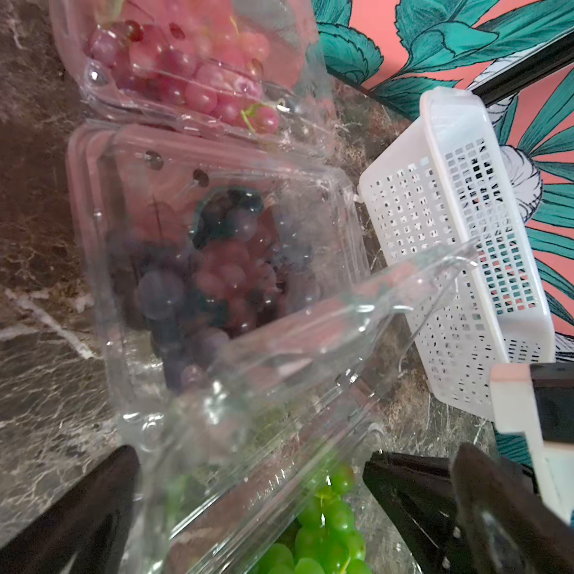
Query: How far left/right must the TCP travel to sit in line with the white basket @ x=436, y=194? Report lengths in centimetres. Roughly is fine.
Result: right by 13 cm
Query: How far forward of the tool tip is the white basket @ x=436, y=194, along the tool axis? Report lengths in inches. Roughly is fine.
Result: about 9 in
